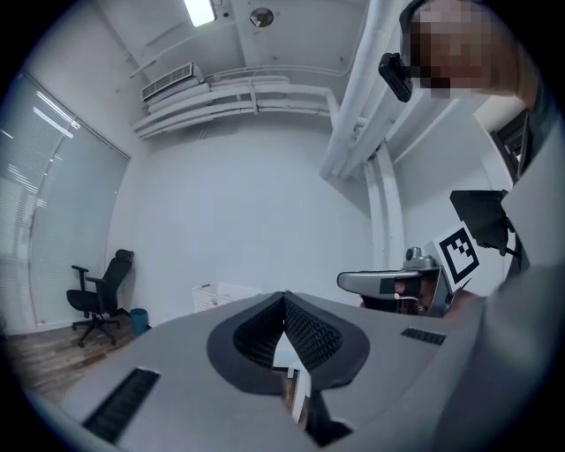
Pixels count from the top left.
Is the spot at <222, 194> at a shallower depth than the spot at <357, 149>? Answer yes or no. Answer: no
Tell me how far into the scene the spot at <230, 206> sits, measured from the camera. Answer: 1.3 meters
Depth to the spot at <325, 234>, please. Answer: 1.2 meters
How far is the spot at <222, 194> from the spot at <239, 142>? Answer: 0.7 meters
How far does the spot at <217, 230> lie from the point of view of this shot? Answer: 1.2 meters
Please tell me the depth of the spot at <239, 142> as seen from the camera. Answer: 1.5 meters
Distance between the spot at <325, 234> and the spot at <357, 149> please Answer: 0.8 meters
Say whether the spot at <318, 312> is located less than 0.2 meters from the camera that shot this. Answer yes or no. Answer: yes
